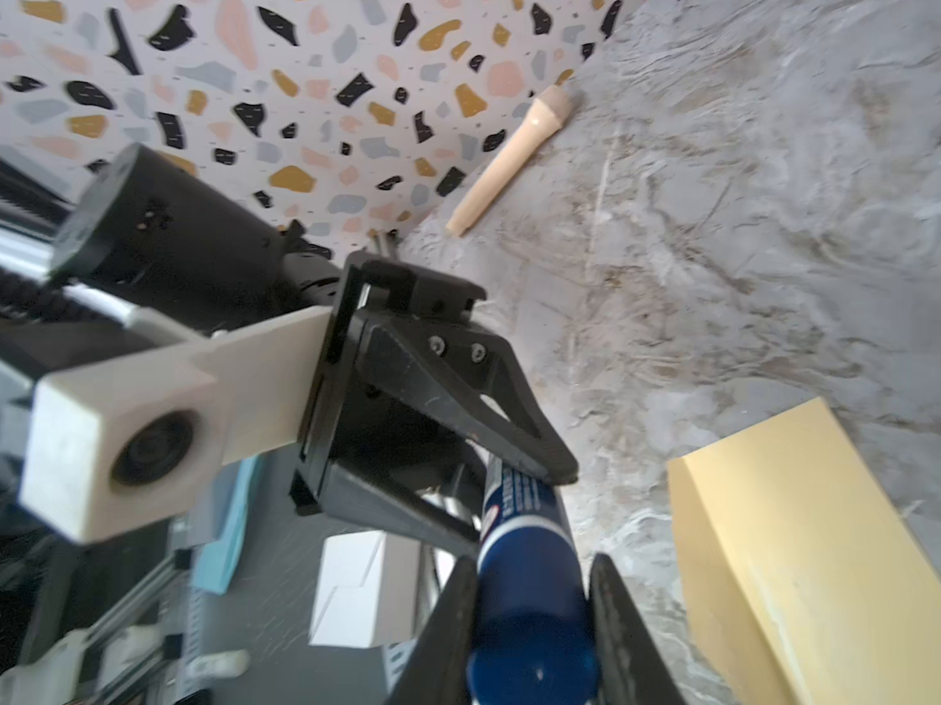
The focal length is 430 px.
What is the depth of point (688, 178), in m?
0.460
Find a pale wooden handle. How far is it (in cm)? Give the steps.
Location: (506, 158)
Edges: (452, 234), (566, 90)
Span in pixels = sqrt((566 - 452)^2 + (234 - 90)^2) = 184 px
True span: about 23.9 cm
Depth = focal length * true span / span in pixels = 430 * 23.9 / 184 = 55.9 cm
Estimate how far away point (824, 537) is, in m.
0.290
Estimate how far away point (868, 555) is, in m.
0.275
